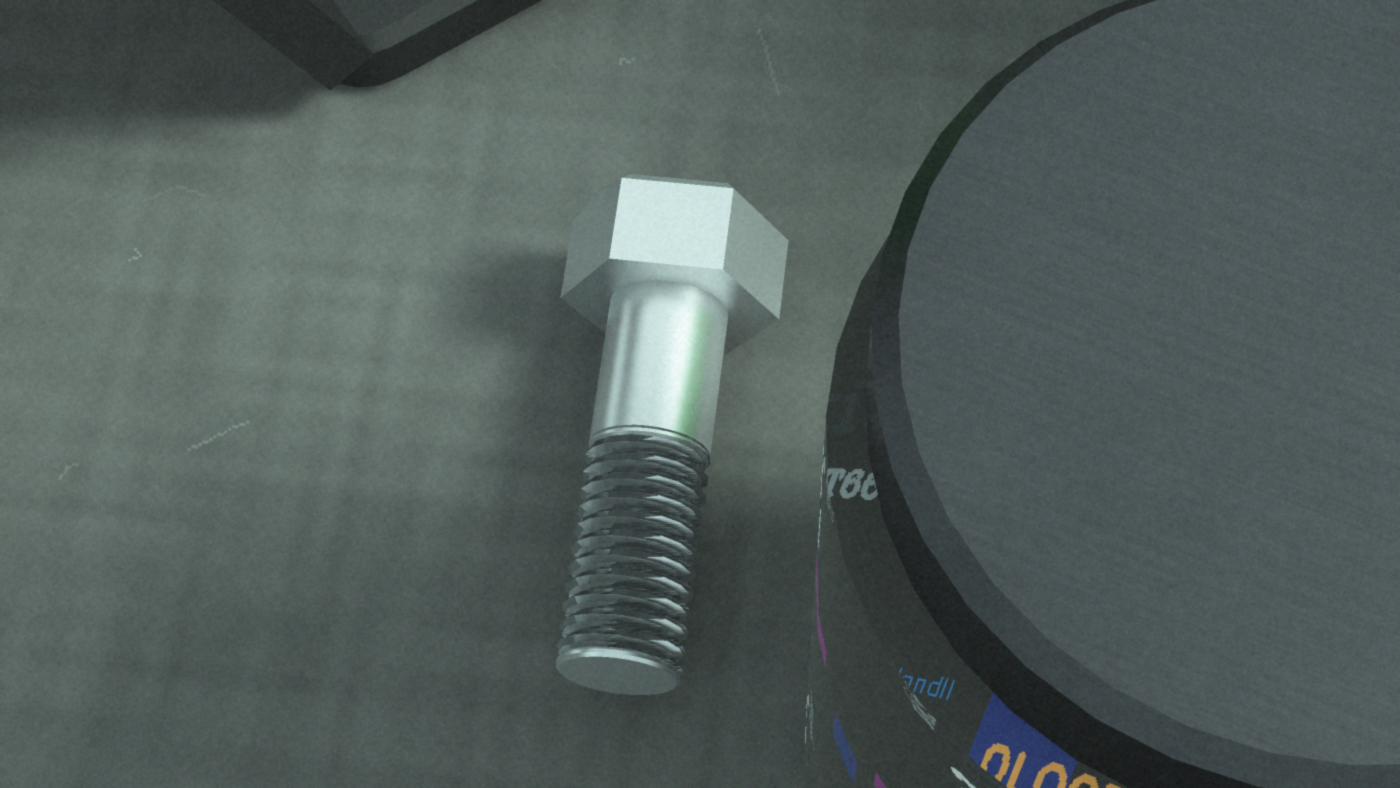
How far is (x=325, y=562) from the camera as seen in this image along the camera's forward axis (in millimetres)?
300

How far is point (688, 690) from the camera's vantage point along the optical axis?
29.2 centimetres

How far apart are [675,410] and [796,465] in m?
0.025

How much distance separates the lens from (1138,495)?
0.557ft

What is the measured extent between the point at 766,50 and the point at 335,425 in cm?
8.3

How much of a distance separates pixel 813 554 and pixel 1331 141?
0.129 meters

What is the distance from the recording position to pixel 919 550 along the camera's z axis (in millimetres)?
174

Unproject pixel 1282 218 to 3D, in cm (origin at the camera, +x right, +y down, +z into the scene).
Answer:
(4.5, -1.4, 17.9)

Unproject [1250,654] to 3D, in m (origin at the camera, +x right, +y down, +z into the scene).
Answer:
(0.039, 0.019, 0.165)

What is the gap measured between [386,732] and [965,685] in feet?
0.412

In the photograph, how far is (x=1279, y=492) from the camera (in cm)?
17.0

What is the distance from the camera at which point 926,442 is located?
0.172m

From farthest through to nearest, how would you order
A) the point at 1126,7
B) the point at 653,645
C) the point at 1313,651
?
the point at 653,645 > the point at 1126,7 > the point at 1313,651

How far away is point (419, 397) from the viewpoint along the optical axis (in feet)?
1.016

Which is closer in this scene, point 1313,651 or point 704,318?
point 1313,651

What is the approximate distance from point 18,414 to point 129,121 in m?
0.047

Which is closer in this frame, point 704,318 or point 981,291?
point 981,291

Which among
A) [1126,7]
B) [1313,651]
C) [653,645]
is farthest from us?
[653,645]

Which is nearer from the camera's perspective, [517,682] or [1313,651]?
[1313,651]

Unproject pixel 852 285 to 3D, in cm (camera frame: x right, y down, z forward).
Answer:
(2.1, -1.5, 31.5)

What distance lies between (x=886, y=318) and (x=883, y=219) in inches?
5.65

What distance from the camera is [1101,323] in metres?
0.176

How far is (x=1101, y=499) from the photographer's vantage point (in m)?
0.170
